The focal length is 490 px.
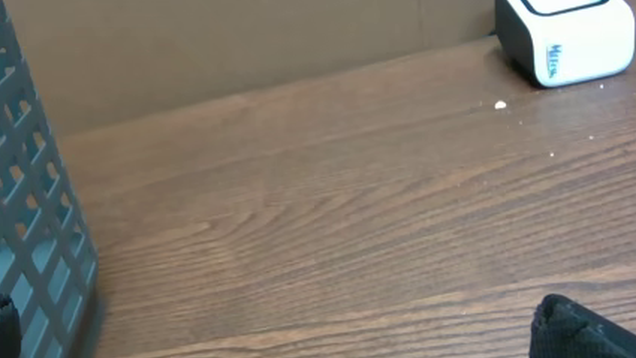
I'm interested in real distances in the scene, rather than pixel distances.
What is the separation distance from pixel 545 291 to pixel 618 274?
0.042m

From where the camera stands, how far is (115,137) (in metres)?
0.583

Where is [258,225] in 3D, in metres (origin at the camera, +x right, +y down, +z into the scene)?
(-0.049, 0.037, 0.391)

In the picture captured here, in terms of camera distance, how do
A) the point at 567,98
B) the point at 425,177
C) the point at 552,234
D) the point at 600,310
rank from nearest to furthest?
the point at 600,310
the point at 552,234
the point at 425,177
the point at 567,98

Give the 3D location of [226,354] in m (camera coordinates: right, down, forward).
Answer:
(-0.056, 0.105, 0.295)

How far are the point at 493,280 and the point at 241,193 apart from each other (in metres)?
0.217

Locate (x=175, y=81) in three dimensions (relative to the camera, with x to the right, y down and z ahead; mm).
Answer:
(-185, -126, 610)

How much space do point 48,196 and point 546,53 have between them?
43.1 cm

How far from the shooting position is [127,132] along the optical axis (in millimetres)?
584

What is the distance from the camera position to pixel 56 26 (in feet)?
1.834

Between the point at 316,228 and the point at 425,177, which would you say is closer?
the point at 316,228

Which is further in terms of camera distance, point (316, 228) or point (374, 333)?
point (316, 228)

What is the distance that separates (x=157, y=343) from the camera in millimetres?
309

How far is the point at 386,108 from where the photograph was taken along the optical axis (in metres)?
0.509

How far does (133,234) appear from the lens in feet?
1.348

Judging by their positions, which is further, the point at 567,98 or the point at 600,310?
the point at 567,98

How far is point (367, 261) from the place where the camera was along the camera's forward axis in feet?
1.110

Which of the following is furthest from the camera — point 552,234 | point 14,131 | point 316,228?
point 316,228

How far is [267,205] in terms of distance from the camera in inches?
16.12

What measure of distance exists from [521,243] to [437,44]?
35.5 cm

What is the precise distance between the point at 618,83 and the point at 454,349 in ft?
1.079

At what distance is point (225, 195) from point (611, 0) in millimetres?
394

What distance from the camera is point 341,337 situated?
0.293 m
